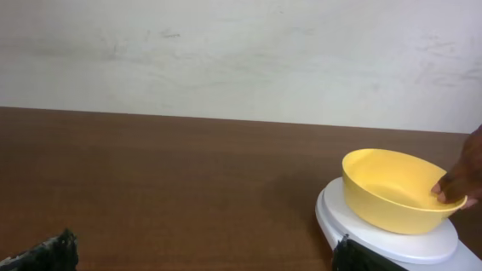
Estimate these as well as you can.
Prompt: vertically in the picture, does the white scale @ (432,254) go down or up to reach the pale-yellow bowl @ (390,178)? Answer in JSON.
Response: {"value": "up"}

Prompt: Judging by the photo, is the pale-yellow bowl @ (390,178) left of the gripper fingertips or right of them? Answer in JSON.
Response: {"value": "right"}

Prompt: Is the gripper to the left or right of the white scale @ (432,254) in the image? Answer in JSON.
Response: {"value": "left"}

